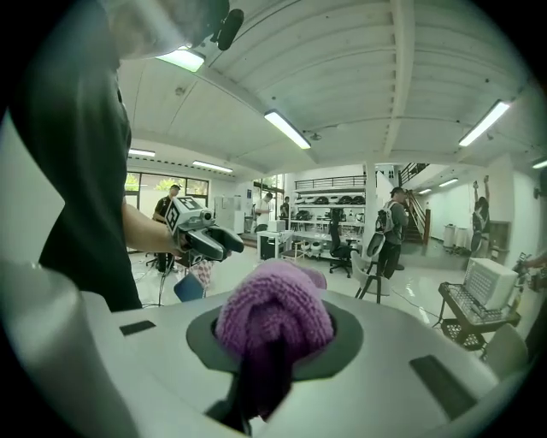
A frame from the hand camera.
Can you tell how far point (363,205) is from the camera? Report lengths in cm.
275

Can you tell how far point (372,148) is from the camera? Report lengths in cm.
269

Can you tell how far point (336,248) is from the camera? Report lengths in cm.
277

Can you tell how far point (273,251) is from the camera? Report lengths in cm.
323

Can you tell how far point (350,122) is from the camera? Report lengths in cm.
185

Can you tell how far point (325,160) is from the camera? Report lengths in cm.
367

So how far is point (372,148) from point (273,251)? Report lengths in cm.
379

